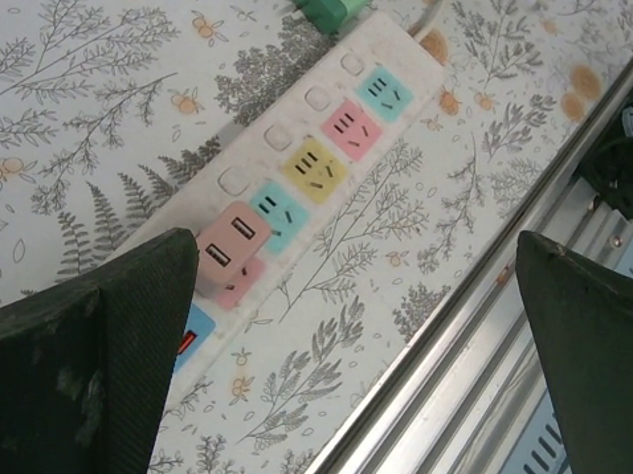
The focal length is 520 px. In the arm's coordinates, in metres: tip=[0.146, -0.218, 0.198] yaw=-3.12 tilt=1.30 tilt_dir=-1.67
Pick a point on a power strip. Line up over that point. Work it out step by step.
Power strip: pixel (350, 107)
Going straight down, the gripper lands at: (245, 315)
Gap right in the image ≈ 0.059 m
Gap up in the image ≈ 0.142 m
Image right, in the arm's axes = (cos(yaw), sin(yaw)) = (cos(-3.12), sin(-3.12)) = (-1.000, -0.022)
Image up, in the arm's axes = (-sin(yaw), cos(yaw)) = (0.022, -1.000)
Move = gap right × image right + gap up × image up = 0.059 × (-1.000, -0.022) + 0.142 × (0.022, -1.000) = (-0.056, -0.143) m
New position = tip + move = (0.146, -0.218) + (-0.056, -0.143) = (0.090, -0.361) m
Length of the move = √((-0.056)² + (-0.143)²) = 0.154 m
Already lined up (within 0.02 m)? 0.154 ≥ 0.02, so no
